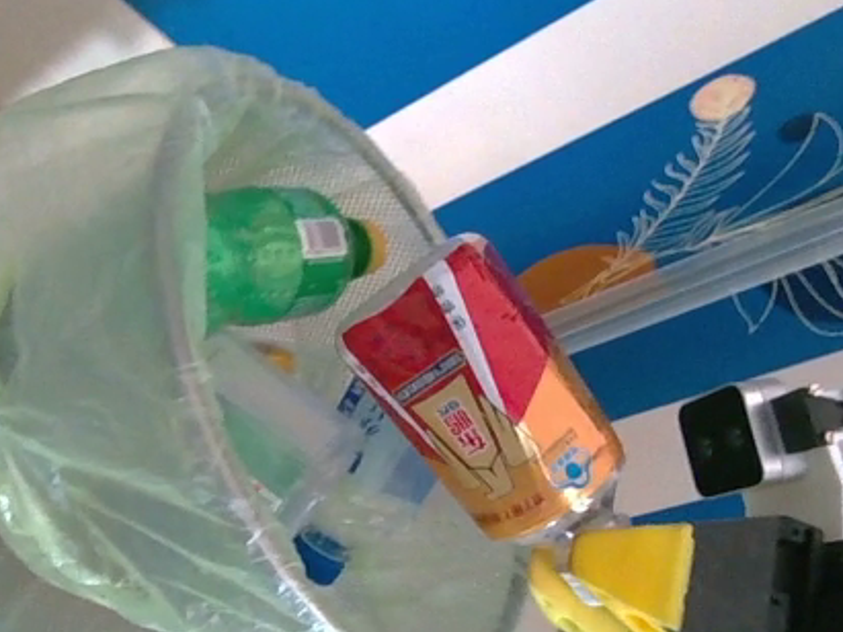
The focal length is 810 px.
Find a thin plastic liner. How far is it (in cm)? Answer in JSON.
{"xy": [62, 292], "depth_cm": 24.9}
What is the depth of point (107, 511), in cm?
25.0
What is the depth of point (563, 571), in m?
0.272
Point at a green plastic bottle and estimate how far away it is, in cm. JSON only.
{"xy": [275, 253], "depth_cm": 33.4}
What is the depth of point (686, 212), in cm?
79.3
